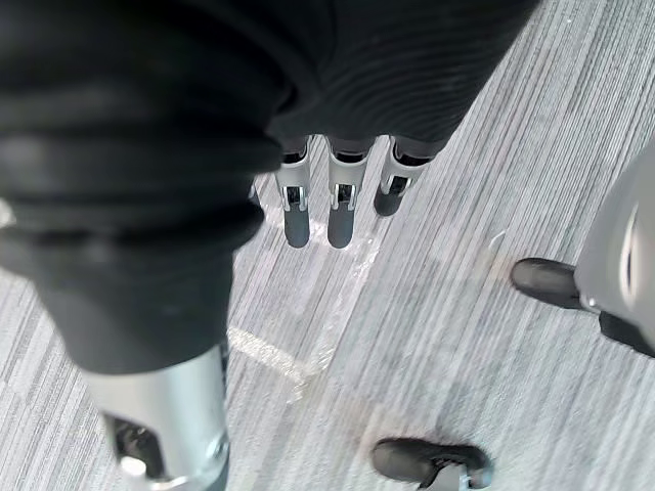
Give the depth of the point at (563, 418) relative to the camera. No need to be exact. 0.46 m
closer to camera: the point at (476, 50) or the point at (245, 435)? The point at (476, 50)
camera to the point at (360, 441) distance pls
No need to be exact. 0.53 m
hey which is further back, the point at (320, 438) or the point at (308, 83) The point at (320, 438)
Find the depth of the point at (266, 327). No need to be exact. 0.61 m
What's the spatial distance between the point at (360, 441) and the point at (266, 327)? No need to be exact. 0.26 m
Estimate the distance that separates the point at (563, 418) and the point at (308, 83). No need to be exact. 0.61 m
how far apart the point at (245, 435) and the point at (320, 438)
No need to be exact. 0.15 m
